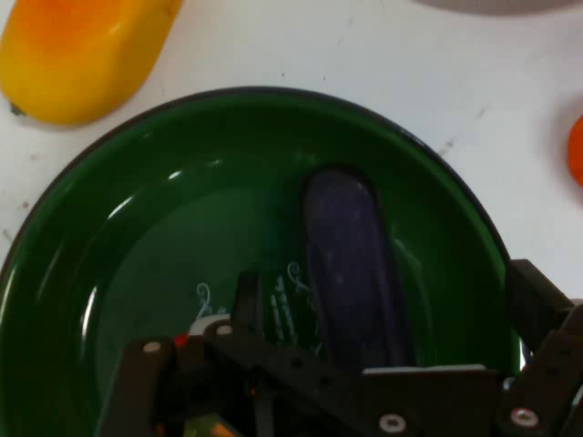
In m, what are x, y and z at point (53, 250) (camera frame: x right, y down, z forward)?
(-0.105, 0.015, 0.245)

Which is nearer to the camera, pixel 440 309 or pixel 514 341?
pixel 514 341

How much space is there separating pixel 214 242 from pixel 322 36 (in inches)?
4.71

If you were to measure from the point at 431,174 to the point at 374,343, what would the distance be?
0.078 m

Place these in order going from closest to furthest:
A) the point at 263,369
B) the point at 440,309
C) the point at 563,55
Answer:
the point at 263,369, the point at 440,309, the point at 563,55

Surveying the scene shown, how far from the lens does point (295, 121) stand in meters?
0.251

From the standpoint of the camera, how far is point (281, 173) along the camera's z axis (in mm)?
265

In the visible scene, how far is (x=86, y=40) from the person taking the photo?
23.6 cm

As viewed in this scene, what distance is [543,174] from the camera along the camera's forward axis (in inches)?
10.52

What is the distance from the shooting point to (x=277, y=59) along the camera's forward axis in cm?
28.3

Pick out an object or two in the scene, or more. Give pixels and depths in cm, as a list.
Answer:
- dark green round plate (119, 237): 26.1 cm
- purple toy eggplant (355, 264): 21.4 cm

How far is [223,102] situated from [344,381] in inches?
6.62

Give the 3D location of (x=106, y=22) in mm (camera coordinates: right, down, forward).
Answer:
(-79, -83, 236)

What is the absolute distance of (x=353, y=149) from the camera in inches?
9.87

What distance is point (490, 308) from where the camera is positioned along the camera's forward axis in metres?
0.234

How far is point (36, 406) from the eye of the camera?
0.235 m

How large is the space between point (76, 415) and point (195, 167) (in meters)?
0.123

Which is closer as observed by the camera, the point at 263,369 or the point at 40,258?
the point at 263,369
